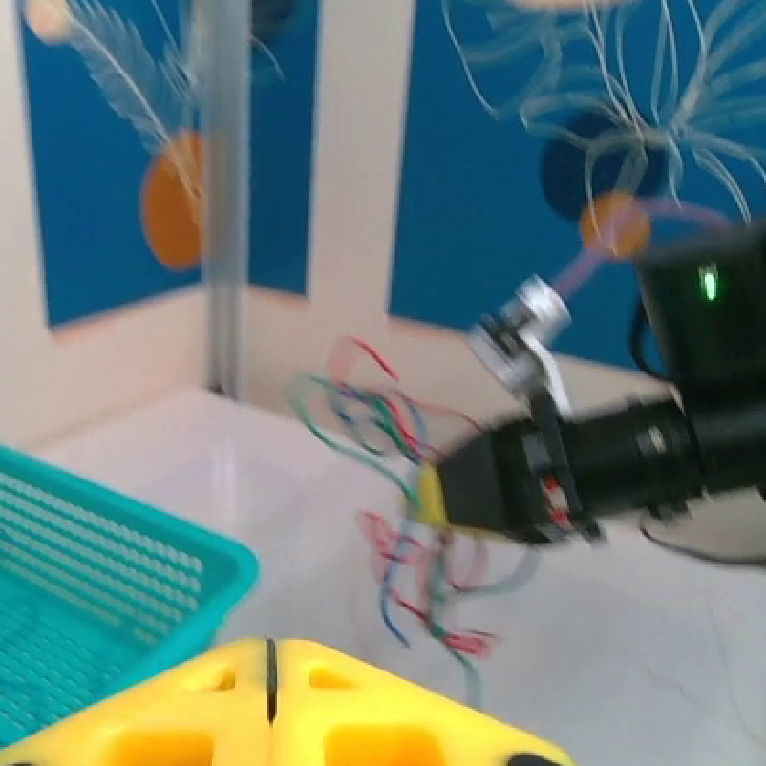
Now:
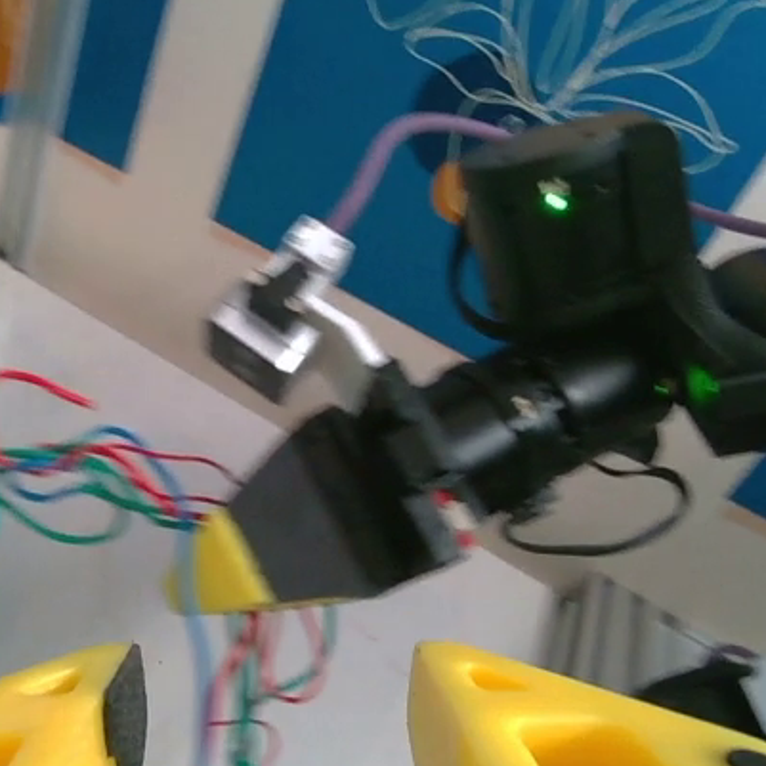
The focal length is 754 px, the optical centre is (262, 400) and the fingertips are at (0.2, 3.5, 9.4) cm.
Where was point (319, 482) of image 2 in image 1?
[494, 464]
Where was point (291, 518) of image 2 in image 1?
[468, 481]
